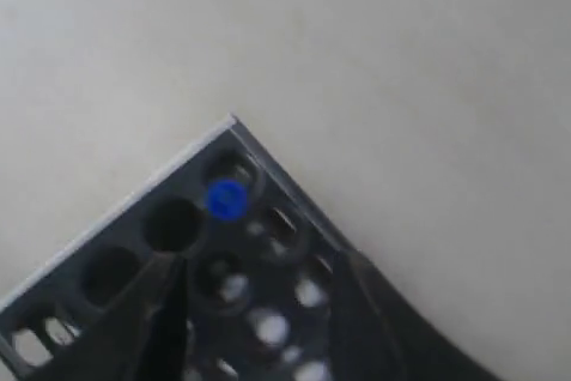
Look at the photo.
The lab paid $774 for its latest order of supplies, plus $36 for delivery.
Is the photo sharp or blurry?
Blurry
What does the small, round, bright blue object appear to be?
A tube cap
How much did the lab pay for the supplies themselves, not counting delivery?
The lab paid $774 for the supplies.
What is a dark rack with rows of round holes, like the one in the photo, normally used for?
Holding tubes upright
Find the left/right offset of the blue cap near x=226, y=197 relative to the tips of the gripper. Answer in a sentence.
Centering the tool tip on the blue cap near x=226, y=197 calls for a sideways translation of 0.9 centimeters left.
